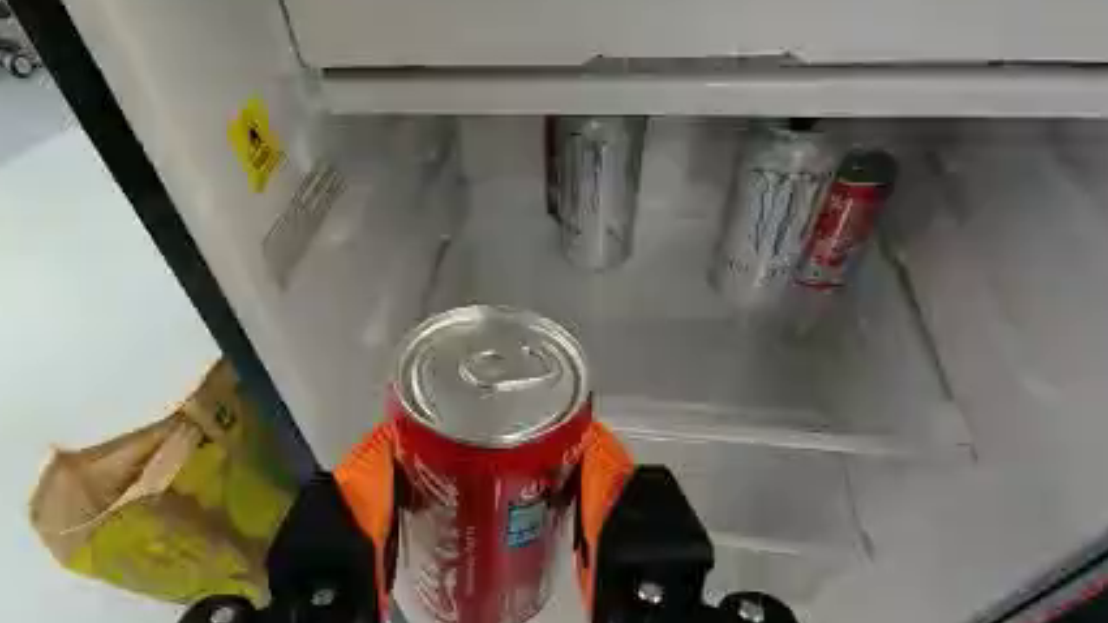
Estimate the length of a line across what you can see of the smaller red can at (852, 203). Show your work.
Actual span ≈ 10.8 cm
Opposite edges: (811, 287), (878, 152)
Span in the image = √((878 − 811)² + (287 − 152)²) = 151 px
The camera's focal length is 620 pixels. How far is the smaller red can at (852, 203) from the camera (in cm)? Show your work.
Depth = focal length × actual span ÷ span in the image = 620 × 10.8 ÷ 151 = 44.3 cm
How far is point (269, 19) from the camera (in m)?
0.258
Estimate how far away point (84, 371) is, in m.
1.066
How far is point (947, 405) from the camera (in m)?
0.424
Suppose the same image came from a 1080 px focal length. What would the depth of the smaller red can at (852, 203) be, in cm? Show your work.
Depth = focal length × actual span ÷ span in the image = 1080 × 10.8 ÷ 151 = 77.2 cm
